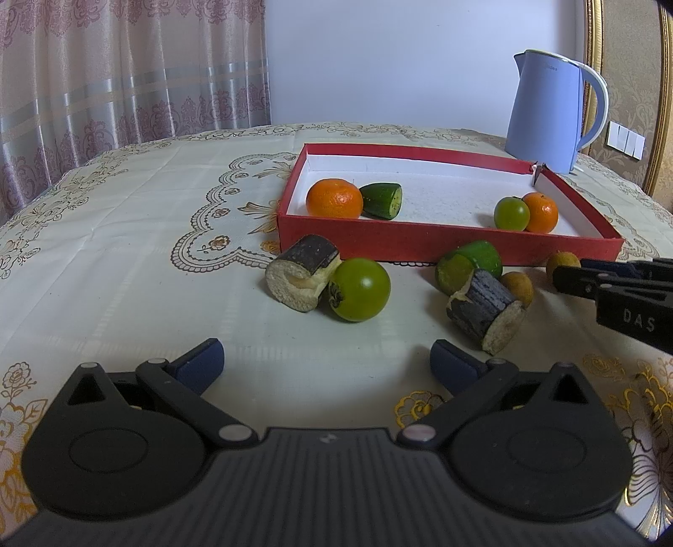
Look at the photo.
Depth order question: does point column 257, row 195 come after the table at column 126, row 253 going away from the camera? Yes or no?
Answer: yes
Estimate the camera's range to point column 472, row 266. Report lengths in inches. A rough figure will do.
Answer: 7 in
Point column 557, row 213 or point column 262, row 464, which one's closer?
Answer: point column 262, row 464
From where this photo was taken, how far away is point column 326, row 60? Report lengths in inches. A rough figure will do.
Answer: 39 in
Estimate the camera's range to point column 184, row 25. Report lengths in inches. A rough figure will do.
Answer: 26 in
